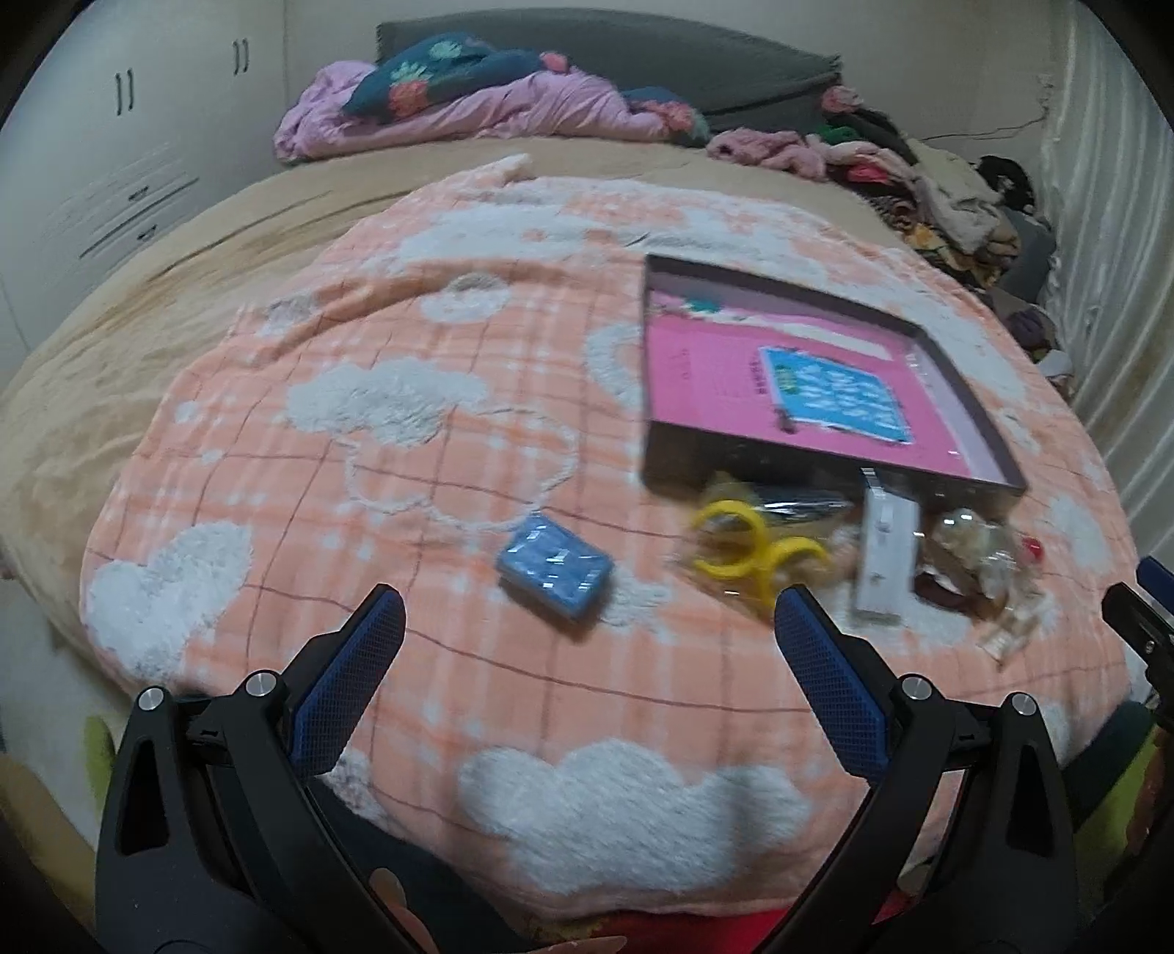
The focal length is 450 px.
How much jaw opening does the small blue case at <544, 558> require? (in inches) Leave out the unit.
1.7

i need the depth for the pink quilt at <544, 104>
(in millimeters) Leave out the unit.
1081

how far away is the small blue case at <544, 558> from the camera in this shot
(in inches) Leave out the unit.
7.2

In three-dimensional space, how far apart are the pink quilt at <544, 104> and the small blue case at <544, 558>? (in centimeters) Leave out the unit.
148.7

